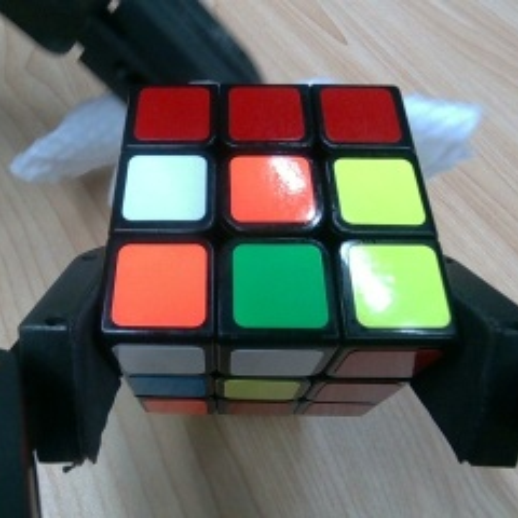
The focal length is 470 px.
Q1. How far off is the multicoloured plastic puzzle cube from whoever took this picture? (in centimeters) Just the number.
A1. 6.3

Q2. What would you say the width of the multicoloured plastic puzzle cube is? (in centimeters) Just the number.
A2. 4.8

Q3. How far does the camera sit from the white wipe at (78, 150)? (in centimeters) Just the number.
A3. 12.8

